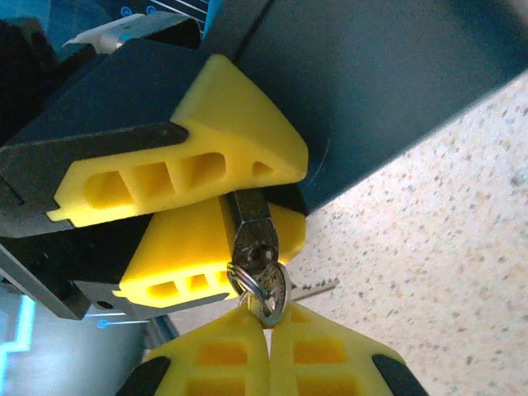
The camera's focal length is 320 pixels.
sideways and up-down end effector shift to the padlock seen at (252, 233) (centimeters):
0.5 to the left; 2.8 up
sideways and up-down end effector shift to the key seen at (266, 290) (centimeters):
0.1 to the left; 1.7 up
the key seen at (266, 290) distance from viewpoint (centimeters):
8.0
